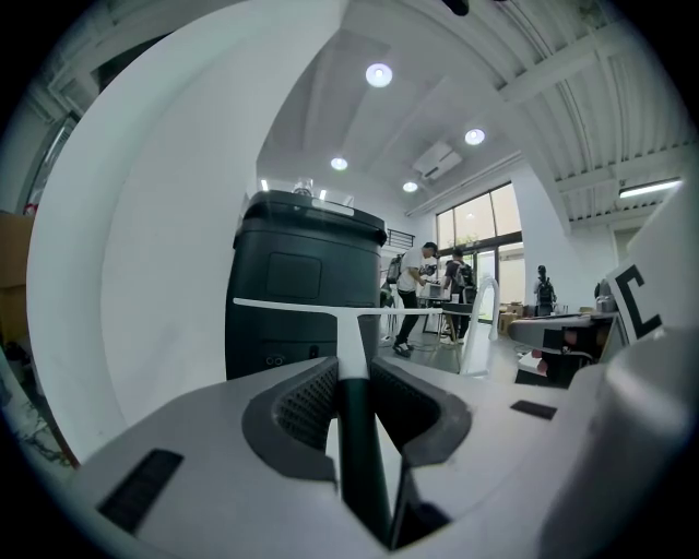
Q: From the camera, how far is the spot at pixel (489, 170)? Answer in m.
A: About 3.331 m
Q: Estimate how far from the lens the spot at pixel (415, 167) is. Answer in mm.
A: About 4496 mm
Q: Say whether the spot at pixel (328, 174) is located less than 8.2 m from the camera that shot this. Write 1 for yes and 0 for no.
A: 1
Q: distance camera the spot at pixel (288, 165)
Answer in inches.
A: About 174.2 in
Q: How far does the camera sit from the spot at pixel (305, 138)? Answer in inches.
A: About 152.4 in
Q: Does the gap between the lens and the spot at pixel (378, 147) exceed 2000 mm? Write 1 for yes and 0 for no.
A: 1
